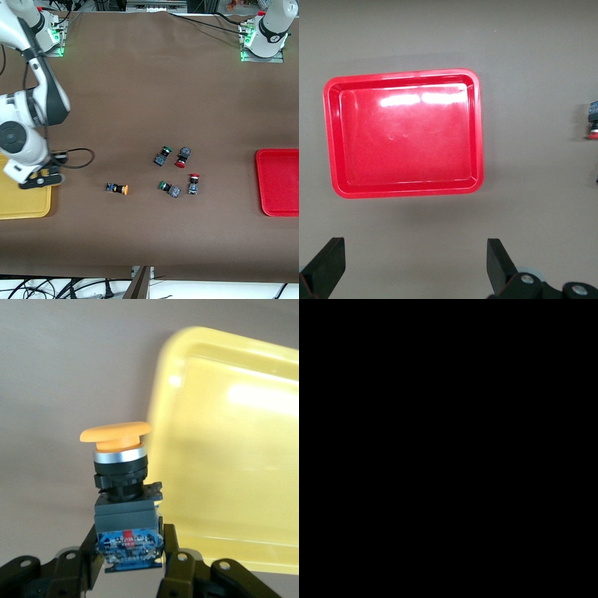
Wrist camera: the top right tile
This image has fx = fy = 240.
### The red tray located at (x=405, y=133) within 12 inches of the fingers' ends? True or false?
False.

